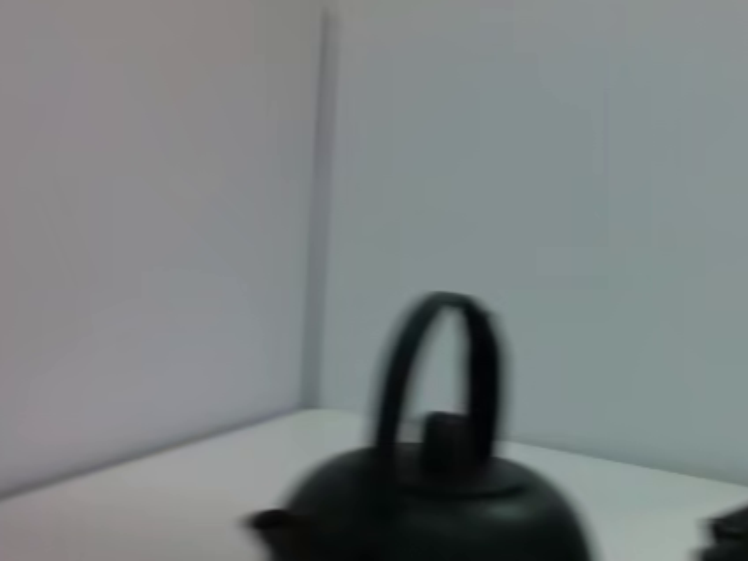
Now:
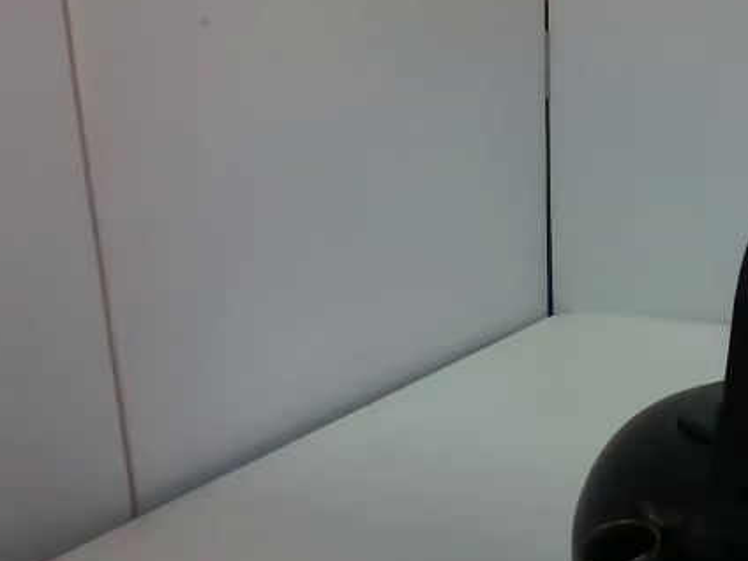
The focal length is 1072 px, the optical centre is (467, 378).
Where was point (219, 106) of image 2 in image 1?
[18, 190]
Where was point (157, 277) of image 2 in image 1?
out of view
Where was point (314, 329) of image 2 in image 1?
[79, 390]
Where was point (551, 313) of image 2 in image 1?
[306, 406]
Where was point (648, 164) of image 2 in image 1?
[398, 289]
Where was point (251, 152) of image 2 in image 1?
[41, 231]
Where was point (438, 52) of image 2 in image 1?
[222, 171]
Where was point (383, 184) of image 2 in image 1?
[159, 274]
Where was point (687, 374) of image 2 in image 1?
hidden
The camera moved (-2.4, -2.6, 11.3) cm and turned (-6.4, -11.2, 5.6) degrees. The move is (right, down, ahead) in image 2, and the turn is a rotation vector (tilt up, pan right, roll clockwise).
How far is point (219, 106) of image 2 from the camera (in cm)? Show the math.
Match in image 1: (18, 190)
Lens distortion: small
With the camera's turn undone = (18, 190) rotated by (6.4, 11.2, -5.6) degrees = (220, 113)
Disparity in y = 113 - 106 = 7 px, too small to triangulate
Depth: about 51.0 cm
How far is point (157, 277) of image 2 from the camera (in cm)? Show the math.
Match in image 1: out of view, so can't triangulate
Depth: about 49.3 cm
